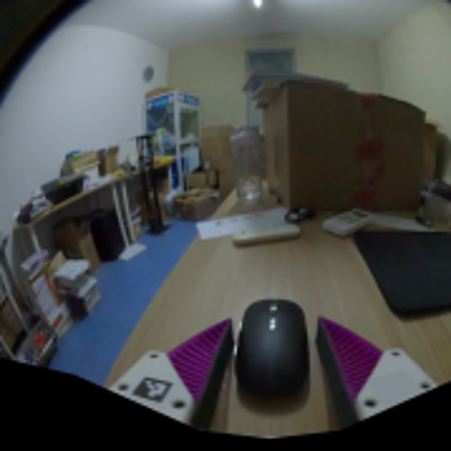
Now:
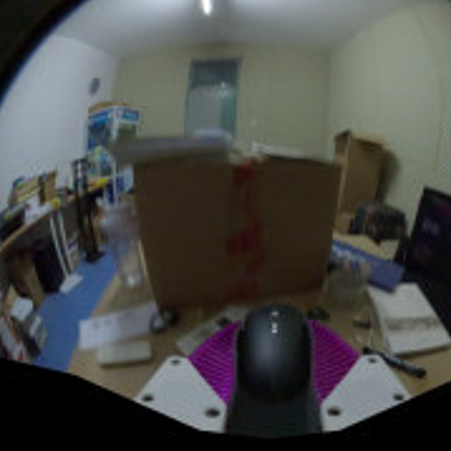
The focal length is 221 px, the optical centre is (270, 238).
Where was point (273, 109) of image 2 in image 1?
hidden
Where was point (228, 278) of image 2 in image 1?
[355, 182]
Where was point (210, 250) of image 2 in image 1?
[346, 154]
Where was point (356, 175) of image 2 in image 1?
hidden
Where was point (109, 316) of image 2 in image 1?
[234, 217]
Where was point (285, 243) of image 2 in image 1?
[396, 158]
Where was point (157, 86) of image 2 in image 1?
[215, 75]
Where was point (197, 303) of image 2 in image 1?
[327, 205]
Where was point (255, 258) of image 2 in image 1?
[377, 167]
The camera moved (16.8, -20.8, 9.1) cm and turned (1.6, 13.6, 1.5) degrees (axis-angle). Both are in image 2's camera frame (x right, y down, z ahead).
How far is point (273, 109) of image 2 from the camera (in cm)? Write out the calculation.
In image 1: hidden, so can't triangulate
Estimated depth ~ 316.6 cm
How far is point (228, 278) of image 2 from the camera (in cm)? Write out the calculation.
In image 1: (355, 182)
Lens distortion: too large to triangulate
Estimated depth ~ 44.4 cm
